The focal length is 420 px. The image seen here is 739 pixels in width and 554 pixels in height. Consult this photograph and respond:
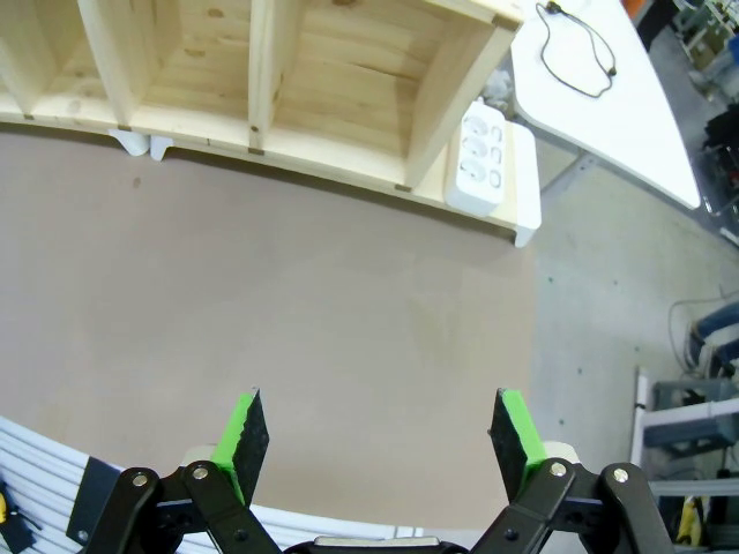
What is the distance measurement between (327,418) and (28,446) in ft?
1.302

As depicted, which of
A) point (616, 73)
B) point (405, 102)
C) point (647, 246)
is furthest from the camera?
point (647, 246)

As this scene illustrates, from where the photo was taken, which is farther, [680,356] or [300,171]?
[680,356]

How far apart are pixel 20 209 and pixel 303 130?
0.432 metres

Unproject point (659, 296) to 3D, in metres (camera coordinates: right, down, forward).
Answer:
(1.612, 0.058, 1.935)

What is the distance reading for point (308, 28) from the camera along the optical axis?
0.484m

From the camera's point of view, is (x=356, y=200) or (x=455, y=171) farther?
(x=356, y=200)

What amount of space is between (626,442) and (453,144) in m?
1.757

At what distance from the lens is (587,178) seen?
2050mm

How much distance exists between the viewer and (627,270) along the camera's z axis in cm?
191.3

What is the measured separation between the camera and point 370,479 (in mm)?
455

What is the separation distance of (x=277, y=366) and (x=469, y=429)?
0.830 feet

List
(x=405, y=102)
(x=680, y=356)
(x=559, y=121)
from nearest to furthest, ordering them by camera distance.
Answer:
(x=405, y=102) → (x=559, y=121) → (x=680, y=356)

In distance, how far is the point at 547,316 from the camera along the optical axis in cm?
168.6

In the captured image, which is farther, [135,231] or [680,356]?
[680,356]

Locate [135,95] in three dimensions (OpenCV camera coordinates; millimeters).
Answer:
(-300, -244, 437)

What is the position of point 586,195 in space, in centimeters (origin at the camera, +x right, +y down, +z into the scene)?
(115.5, -48.2, 199.7)

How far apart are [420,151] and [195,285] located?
313 mm

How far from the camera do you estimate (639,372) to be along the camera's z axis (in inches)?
68.10

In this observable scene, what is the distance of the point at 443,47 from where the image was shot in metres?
0.448

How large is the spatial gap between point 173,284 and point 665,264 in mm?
2531

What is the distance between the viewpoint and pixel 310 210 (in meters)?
0.546

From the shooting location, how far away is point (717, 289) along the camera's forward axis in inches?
85.08
